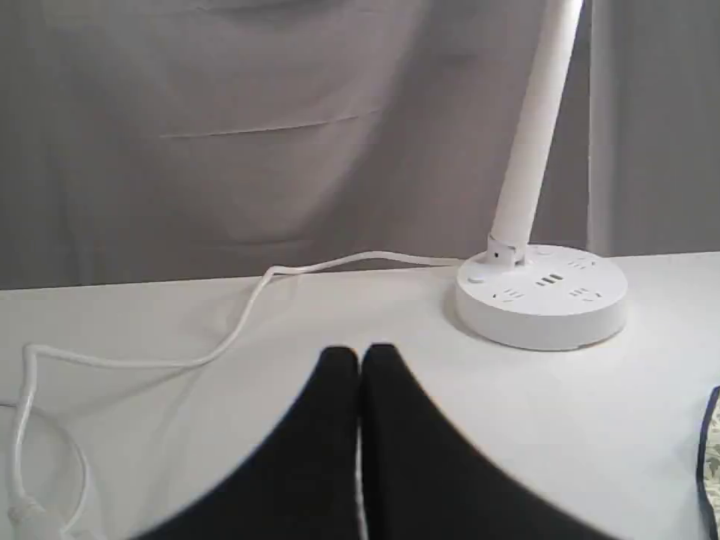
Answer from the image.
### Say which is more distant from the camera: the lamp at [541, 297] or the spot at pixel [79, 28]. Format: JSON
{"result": "spot at pixel [79, 28]"}

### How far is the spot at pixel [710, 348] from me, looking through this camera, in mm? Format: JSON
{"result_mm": 541}

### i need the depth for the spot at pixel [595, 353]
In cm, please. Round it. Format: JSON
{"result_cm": 54}

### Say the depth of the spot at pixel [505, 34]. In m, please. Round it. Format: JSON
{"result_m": 1.37}

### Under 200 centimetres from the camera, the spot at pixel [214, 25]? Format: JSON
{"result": true}

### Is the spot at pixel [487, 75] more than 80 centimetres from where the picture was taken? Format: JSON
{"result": true}

